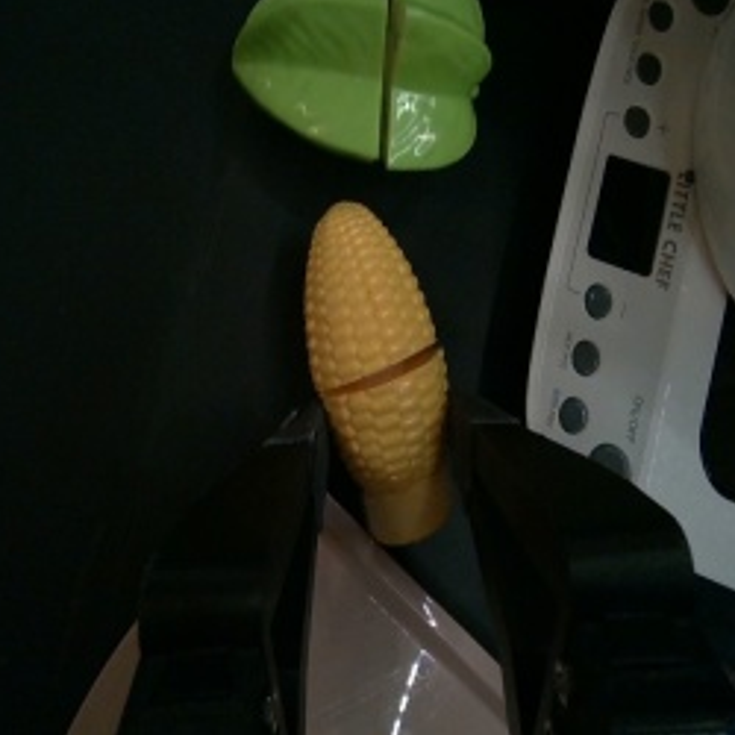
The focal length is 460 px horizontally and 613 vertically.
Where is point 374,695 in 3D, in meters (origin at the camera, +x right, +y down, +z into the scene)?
(0.003, 0.084, 0.158)

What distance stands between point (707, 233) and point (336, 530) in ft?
0.45

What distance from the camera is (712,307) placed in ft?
0.47

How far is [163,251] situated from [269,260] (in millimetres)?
35

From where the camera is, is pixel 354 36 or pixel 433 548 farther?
pixel 433 548

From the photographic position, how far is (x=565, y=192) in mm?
153

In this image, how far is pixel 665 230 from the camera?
0.483ft

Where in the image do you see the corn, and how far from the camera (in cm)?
[377,348], 12.3 cm

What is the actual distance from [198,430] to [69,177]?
0.08 metres

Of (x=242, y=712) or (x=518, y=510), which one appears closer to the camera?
(x=242, y=712)

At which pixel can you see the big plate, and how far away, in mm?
[366,660], 159 mm

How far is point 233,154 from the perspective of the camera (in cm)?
16.0

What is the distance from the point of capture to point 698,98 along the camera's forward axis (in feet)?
0.48

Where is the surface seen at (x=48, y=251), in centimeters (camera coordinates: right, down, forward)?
(-10.4, -2.8, 14.8)

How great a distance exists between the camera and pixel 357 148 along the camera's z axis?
136 millimetres

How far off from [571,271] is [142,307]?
14.2 centimetres

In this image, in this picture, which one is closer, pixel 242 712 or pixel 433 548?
pixel 242 712

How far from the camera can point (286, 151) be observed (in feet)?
0.54

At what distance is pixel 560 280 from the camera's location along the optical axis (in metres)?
0.15
